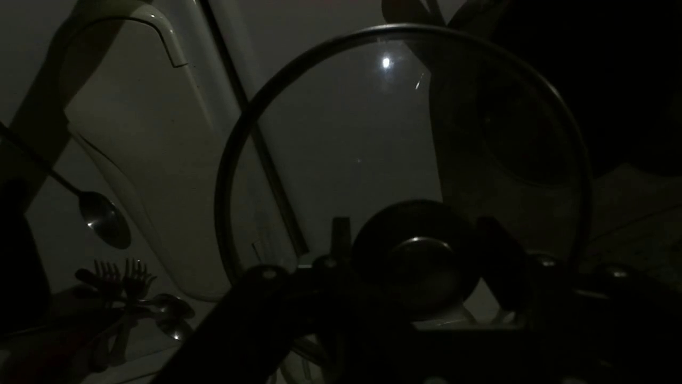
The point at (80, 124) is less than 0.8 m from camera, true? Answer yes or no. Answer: Yes.
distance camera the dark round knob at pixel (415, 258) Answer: 0.147 m.
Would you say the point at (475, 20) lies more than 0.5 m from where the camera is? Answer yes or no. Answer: No.
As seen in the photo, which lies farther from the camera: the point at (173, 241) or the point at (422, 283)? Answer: The point at (173, 241).
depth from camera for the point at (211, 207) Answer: 0.433 m.
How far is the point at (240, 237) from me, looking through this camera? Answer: 0.452 m.
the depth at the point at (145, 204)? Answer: 0.422 m.
